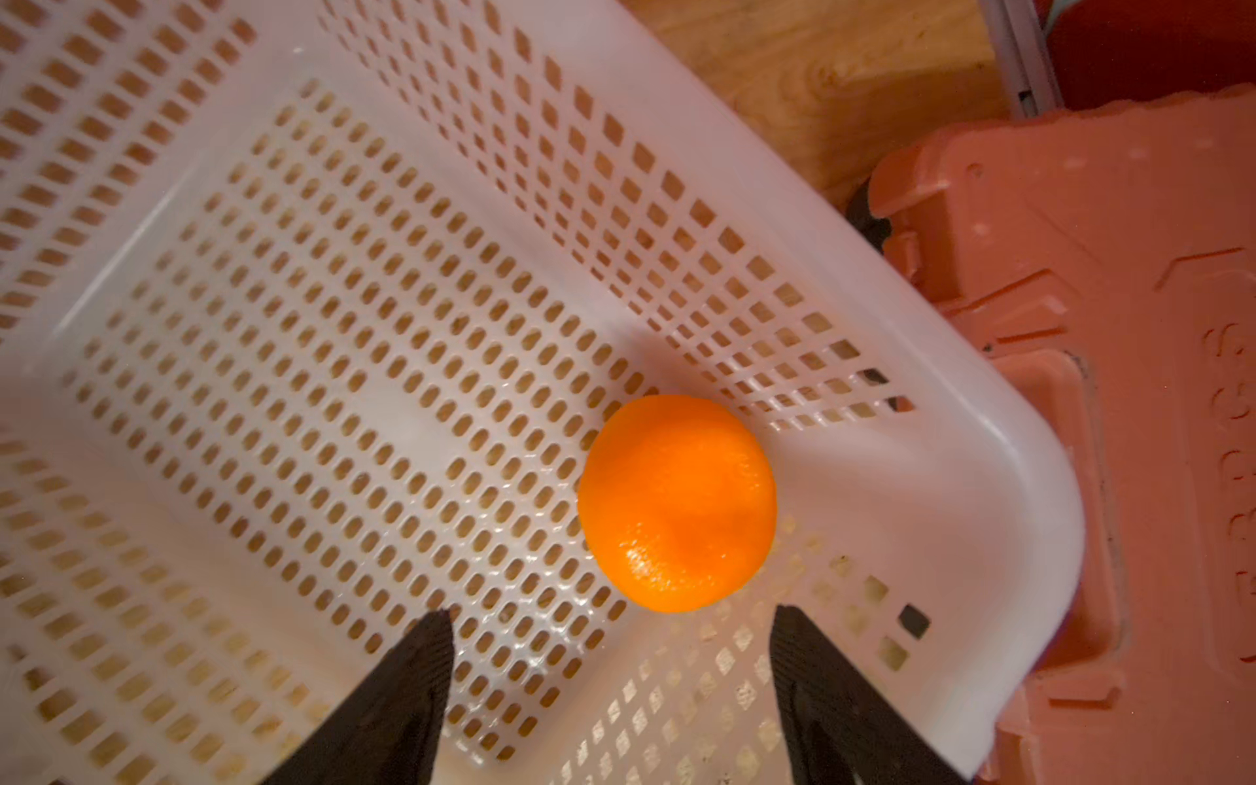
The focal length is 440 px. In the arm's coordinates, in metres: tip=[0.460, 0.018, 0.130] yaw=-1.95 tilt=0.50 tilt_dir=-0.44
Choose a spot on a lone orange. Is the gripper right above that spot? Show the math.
Lone orange: pixel (675, 502)
Where the gripper would land: (611, 539)
Error right in the picture ≈ 0.023 m
Error up in the picture ≈ 0.013 m
Picture right, in the arm's axes = (cos(yaw), sin(yaw)) = (cos(-1.95), sin(-1.95)) = (-0.370, -0.929)
Picture up, in the arm's axes = (-sin(yaw), cos(yaw)) = (0.929, -0.370)
Move = error right × picture right + error up × picture up = 0.023 × (-0.370, -0.929) + 0.013 × (0.929, -0.370) = (0.004, -0.026) m
New position = tip + move = (0.460, 0.018) + (0.004, -0.026) = (0.464, -0.008) m
Length of the move = √(0.004² + (-0.026)²) = 0.026 m
Lined up (within 0.02 m)? 0.026 ≥ 0.02, so no
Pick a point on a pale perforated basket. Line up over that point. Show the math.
Pale perforated basket: pixel (986, 436)
Where the gripper would land: (611, 539)
Error right in the picture ≈ 0.094 m
Error up in the picture ≈ 0.040 m
Picture right, in the arm's axes = (cos(yaw), sin(yaw)) = (cos(-1.95), sin(-1.95)) = (-0.370, -0.929)
Picture up, in the arm's axes = (-sin(yaw), cos(yaw)) = (0.929, -0.370)
Move = error right × picture right + error up × picture up = 0.094 × (-0.370, -0.929) + 0.040 × (0.929, -0.370) = (0.002, -0.102) m
New position = tip + move = (0.460, 0.018) + (0.002, -0.102) = (0.462, -0.084) m
Length of the move = √(0.002² + (-0.102)²) = 0.102 m
Lined up before moving (within 0.02 m)? 0.102 ≥ 0.02, so no
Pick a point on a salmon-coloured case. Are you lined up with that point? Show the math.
Salmon-coloured case: pixel (1120, 341)
Where the gripper would land: (611, 539)
Error right in the picture ≈ 0.190 m
Error up in the picture ≈ 0.068 m
Picture right, in the arm's axes = (cos(yaw), sin(yaw)) = (cos(-1.95), sin(-1.95)) = (-0.370, -0.929)
Picture up, in the arm's axes = (-sin(yaw), cos(yaw)) = (0.929, -0.370)
Move = error right × picture right + error up × picture up = 0.190 × (-0.370, -0.929) + 0.068 × (0.929, -0.370) = (-0.007, -0.202) m
New position = tip + move = (0.460, 0.018) + (-0.007, -0.202) = (0.453, -0.184) m
Length of the move = √((-0.007)² + (-0.202)²) = 0.202 m
Lined up (within 0.02 m)? 0.202 ≥ 0.02, so no
